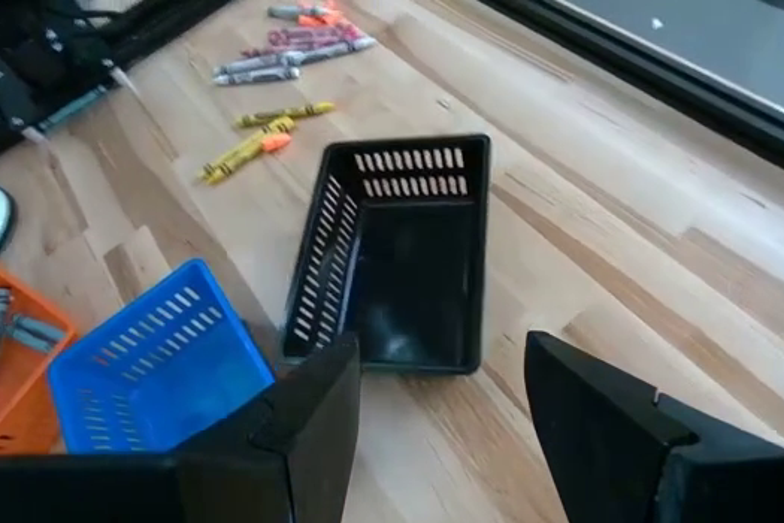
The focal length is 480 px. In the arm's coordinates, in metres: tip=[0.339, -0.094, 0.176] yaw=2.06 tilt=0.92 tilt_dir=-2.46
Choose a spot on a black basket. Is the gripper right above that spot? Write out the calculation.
Black basket: pixel (389, 268)
Going straight down, the gripper lands at: (505, 469)
Gap right in the picture ≈ -0.067 m
Gap up in the picture ≈ 0.132 m
Picture right, in the arm's axes = (cos(yaw), sin(yaw)) = (cos(2.06), sin(2.06)) = (-0.470, 0.883)
Picture up, in the arm's axes = (-sin(yaw), cos(yaw)) = (-0.883, -0.470)
Move = gap right × picture right + gap up × picture up = -0.067 × (-0.470, 0.883) + 0.132 × (-0.883, -0.470) = (-0.085, -0.121) m
Goal = tip + move = (0.339, -0.094) + (-0.085, -0.121) = (0.254, -0.215) m
Distance to move = √((-0.085)² + (-0.121)²) = 0.148 m
Lined up (within 0.02 m)? 0.148 ≥ 0.02, so no
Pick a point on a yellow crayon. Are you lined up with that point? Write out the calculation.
Yellow crayon: pixel (260, 118)
Going straight down, the gripper lands at: (505, 469)
Gap right in the picture ≈ -0.187 m
Gap up in the picture ≈ 0.299 m
Picture right, in the arm's axes = (cos(yaw), sin(yaw)) = (cos(2.06), sin(2.06)) = (-0.470, 0.883)
Picture up, in the arm's axes = (-sin(yaw), cos(yaw)) = (-0.883, -0.470)
Move = gap right × picture right + gap up × picture up = -0.187 × (-0.470, 0.883) + 0.299 × (-0.883, -0.470) = (-0.176, -0.306) m
Goal = tip + move = (0.339, -0.094) + (-0.176, -0.306) = (0.163, -0.400) m
Distance to move = √((-0.176)² + (-0.306)²) = 0.353 m
Lined up (within 0.02 m)? 0.353 ≥ 0.02, so no
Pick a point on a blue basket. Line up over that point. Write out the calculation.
Blue basket: pixel (166, 368)
Going straight down, the gripper lands at: (505, 469)
Gap right in the picture ≈ -0.226 m
Gap up in the picture ≈ 0.071 m
Picture right, in the arm's axes = (cos(yaw), sin(yaw)) = (cos(2.06), sin(2.06)) = (-0.470, 0.883)
Picture up, in the arm's axes = (-sin(yaw), cos(yaw)) = (-0.883, -0.470)
Move = gap right × picture right + gap up × picture up = -0.226 × (-0.470, 0.883) + 0.071 × (-0.883, -0.470) = (0.044, -0.233) m
Goal = tip + move = (0.339, -0.094) + (0.044, -0.233) = (0.383, -0.327) m
Distance to move = √(0.044² + (-0.233)²) = 0.237 m
Already lined up (within 0.02 m)? 0.237 ≥ 0.02, so no
